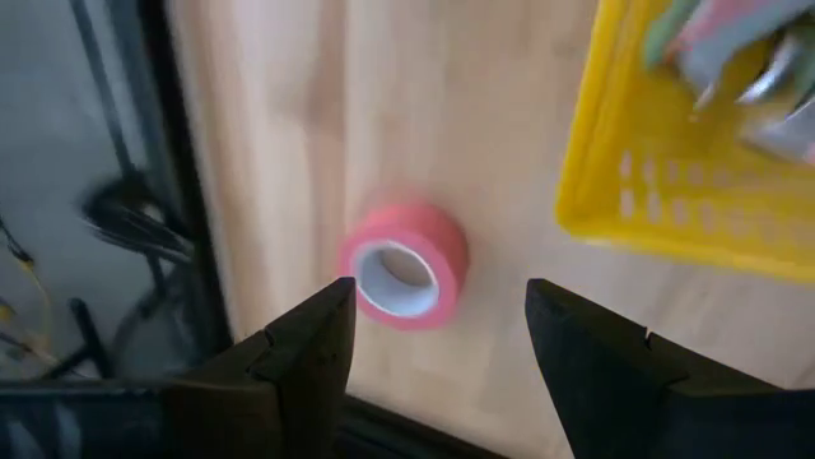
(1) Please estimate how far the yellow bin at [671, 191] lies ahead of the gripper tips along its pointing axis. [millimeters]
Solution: 33
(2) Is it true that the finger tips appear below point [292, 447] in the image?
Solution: no
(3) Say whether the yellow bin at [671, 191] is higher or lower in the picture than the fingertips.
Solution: higher
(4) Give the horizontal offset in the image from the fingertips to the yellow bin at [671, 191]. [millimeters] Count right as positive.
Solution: +74
